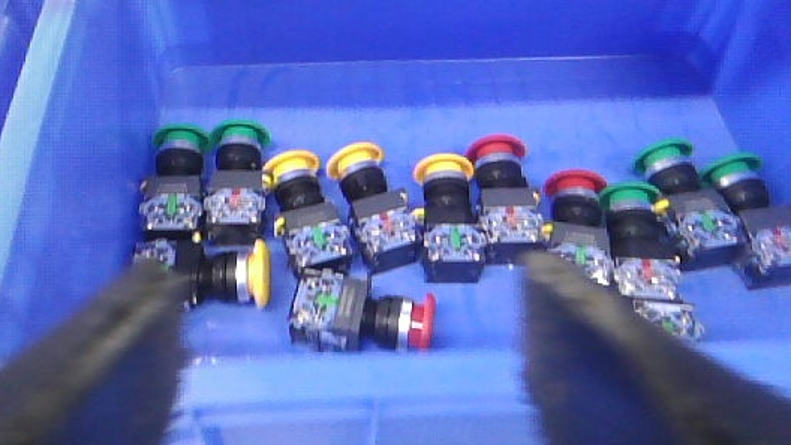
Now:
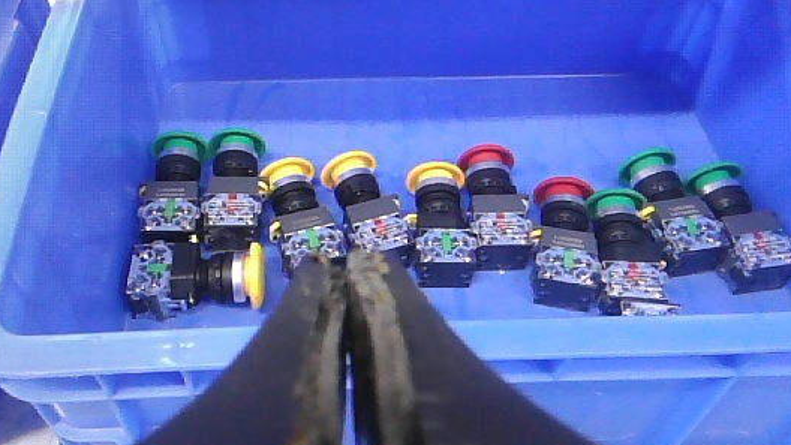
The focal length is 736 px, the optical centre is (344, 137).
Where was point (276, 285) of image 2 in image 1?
[281, 282]
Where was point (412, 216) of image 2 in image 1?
[420, 211]
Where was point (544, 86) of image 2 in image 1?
[557, 68]
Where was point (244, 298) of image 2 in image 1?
[249, 298]
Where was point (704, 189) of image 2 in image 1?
[721, 181]
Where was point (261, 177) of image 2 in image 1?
[265, 170]
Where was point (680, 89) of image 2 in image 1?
[699, 72]
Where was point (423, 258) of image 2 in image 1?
[431, 255]
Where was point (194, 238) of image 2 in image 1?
[196, 236]
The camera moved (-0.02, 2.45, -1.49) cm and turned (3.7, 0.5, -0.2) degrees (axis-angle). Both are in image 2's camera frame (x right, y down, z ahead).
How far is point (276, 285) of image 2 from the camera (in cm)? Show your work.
Match in image 1: (281, 282)
Lens distortion: small
With the camera's turn undone = (281, 282) rotated by (-3.7, -0.5, 0.2) degrees = (273, 332)
Parallax in y = 332 - 285 = 47 px
Pixels from centre = 332 - 137 = 195 px
Depth = (focal length · move down - pixels from centre · move ahead) / parallax = (736 · 2.45 - 195 · (-1.49)) / 47 = (1803.2 - (-290.55)) / 47 = 2093.75 / 47 = 44.5 cm
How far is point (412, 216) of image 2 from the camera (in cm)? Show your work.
Match in image 1: (420, 211)
Lens distortion: small
With the camera's turn undone = (420, 211) rotated by (-3.7, -0.5, 0.2) degrees = (414, 260)
Parallax in y = 260 - 216 = 44 px
Pixels from centre = 260 - 137 = 123 px
Depth = (focal length · move down - pixels from centre · move ahead) / parallax = (736 · 2.45 - 123 · (-1.49)) / 44 = (1803.2 - (-183.27)) / 44 = 1986.47 / 44 = 45.1 cm
